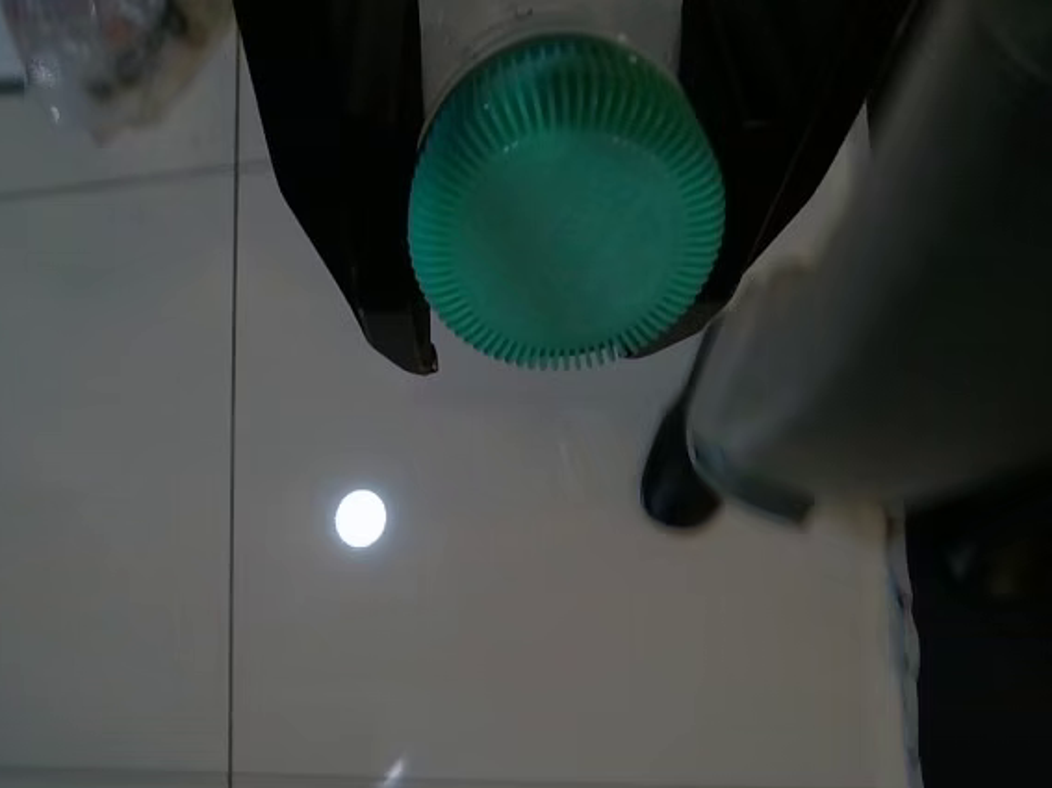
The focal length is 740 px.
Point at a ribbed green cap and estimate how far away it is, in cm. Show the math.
Location: (566, 199)
Edges: (410, 200), (724, 200)
Span in pixels = 724 - 410 = 314 px
True span: about 3.0 cm
Distance = focal length * true span / span in pixels = 740 * 3.0 / 314 = 7.1 cm
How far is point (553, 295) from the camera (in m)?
0.074
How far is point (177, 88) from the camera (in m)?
0.612
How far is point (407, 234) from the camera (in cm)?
7.4
